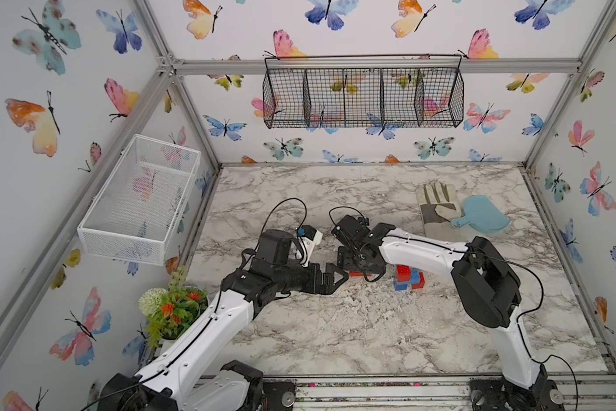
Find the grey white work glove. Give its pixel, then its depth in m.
(444, 197), 1.123 m
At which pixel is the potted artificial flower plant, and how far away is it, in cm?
(169, 311), 69.1 cm
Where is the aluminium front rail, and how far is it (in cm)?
(404, 397), 76.4 cm
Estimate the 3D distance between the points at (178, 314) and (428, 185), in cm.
82.7
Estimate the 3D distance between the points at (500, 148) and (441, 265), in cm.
82.3
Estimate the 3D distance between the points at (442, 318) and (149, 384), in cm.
67.7
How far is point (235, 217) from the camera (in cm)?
108.7
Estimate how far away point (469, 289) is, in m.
0.523
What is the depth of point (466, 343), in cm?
83.9
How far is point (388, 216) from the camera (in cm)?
109.1
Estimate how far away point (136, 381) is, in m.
0.414
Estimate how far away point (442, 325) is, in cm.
86.4
